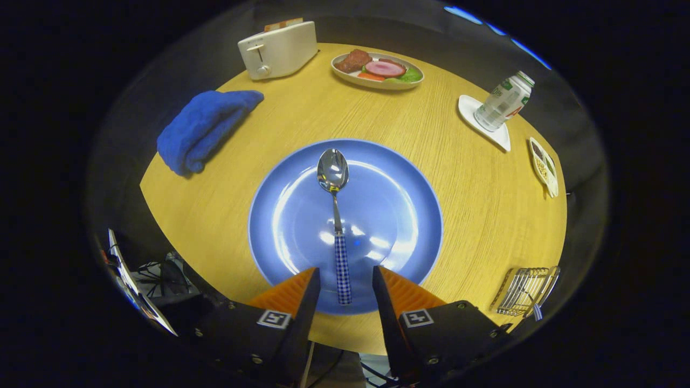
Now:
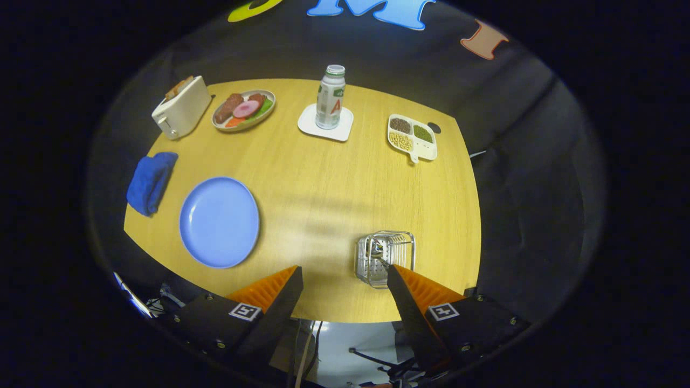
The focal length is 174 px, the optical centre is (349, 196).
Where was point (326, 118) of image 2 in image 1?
[497, 119]
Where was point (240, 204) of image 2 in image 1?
[396, 199]
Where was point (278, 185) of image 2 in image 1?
[454, 184]
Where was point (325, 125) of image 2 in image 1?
[491, 126]
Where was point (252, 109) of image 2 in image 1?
[394, 71]
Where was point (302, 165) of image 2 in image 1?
[477, 165]
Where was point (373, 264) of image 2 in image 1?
[512, 300]
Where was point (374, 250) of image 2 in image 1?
[518, 285]
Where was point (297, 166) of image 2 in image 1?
[472, 164]
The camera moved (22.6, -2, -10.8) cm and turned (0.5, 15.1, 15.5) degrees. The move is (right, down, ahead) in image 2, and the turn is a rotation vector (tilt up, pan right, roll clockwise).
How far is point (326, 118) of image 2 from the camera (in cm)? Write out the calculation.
Match in image 1: (497, 119)
Lens distortion: too large to triangulate
Depth by eye ≈ 36.9 cm
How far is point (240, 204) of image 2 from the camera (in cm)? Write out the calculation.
Match in image 1: (396, 199)
Lens distortion: too large to triangulate
Depth by eye ≈ 30.5 cm
